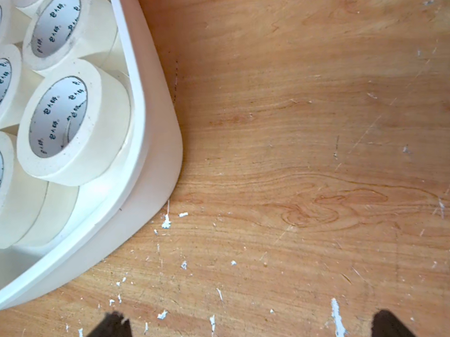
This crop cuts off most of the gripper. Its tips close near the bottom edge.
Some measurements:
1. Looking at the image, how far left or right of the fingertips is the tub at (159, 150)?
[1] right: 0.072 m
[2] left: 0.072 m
[2] left: 0.072 m
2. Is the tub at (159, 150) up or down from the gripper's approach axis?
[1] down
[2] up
[1] down
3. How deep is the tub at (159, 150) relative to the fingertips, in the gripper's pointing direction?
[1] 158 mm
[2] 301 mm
[1] 158 mm
